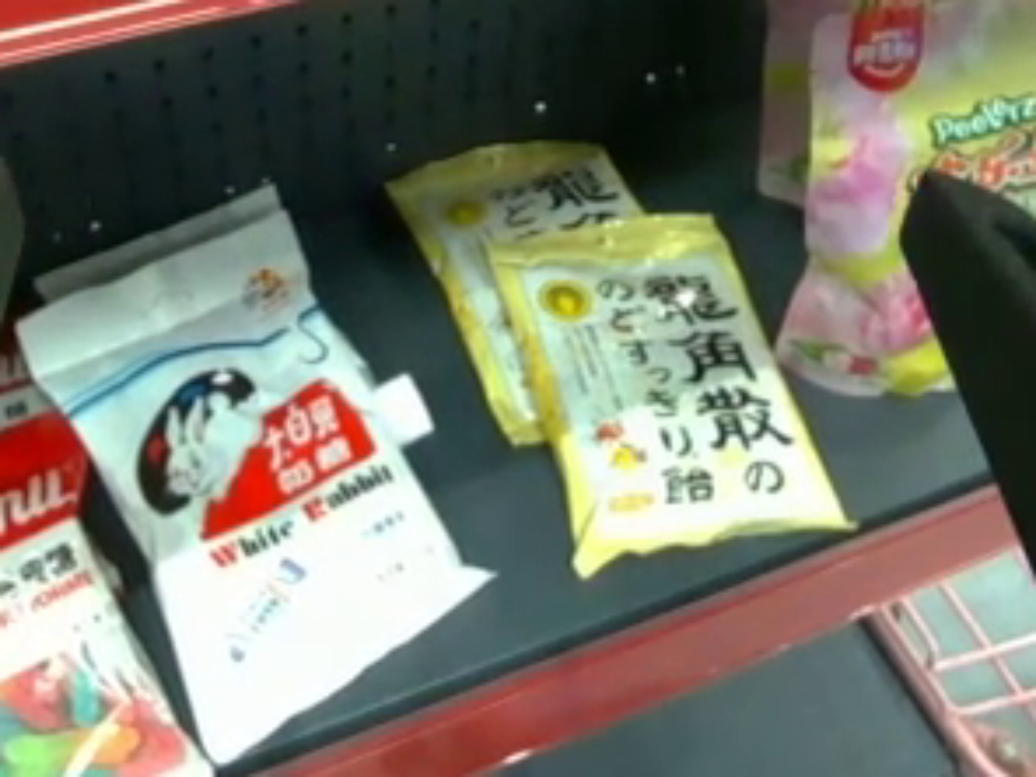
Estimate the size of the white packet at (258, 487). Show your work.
True size ≈ 20.3 cm
Opposite edges: (149, 268), (353, 675)
Apparent size = √((353 − 149)² + (675 − 268)²) = 455 px
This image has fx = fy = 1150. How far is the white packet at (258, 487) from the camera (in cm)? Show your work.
Distance = focal length × true size ÷ apparent size = 1150 × 20.3 ÷ 455 = 51.3 cm
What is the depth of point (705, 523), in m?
0.51
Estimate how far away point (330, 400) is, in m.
0.52
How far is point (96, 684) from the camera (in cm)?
45.7
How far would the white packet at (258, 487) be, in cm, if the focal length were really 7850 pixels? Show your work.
Distance = focal length × true size ÷ apparent size = 7850 × 20.3 ÷ 455 = 350.2 cm
